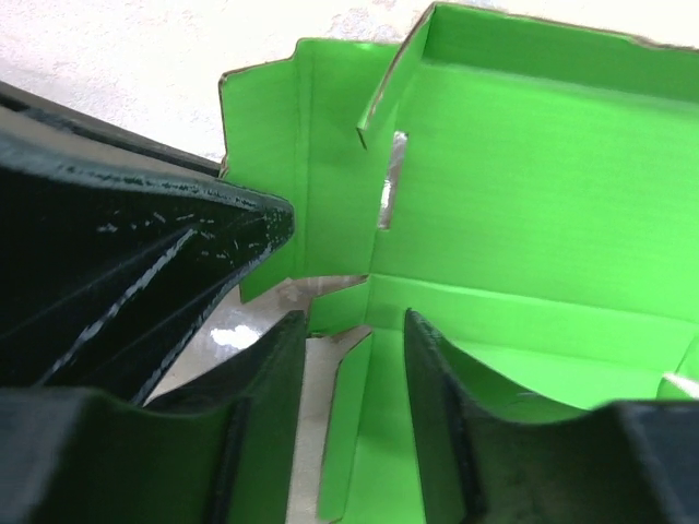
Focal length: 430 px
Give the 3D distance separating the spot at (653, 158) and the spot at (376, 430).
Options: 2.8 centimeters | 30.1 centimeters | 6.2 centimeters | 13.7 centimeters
13.7 centimeters

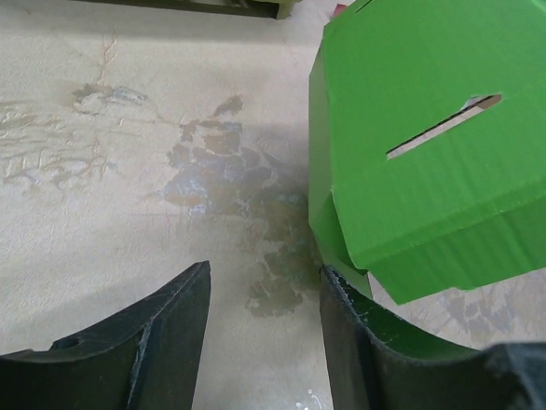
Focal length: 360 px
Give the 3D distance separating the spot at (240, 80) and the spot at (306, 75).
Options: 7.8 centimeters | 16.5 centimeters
7.8 centimeters

